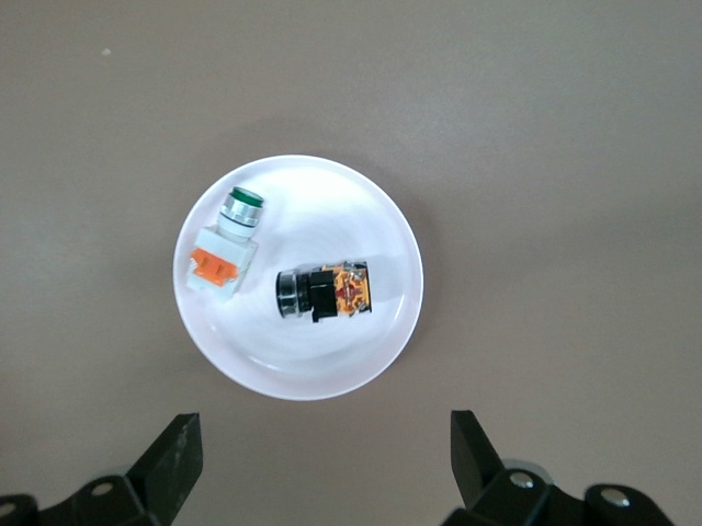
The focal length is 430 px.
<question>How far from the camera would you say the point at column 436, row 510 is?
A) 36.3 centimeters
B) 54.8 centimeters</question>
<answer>A</answer>
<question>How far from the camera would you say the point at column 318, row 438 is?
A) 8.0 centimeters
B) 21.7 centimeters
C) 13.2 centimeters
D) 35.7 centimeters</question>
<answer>D</answer>
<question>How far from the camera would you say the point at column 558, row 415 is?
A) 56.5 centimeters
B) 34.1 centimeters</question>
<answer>B</answer>
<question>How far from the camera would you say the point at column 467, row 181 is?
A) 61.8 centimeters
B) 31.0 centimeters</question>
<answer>B</answer>
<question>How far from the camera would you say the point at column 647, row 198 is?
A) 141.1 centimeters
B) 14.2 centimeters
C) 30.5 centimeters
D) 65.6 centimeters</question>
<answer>C</answer>
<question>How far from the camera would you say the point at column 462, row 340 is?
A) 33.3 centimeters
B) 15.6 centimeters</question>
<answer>A</answer>
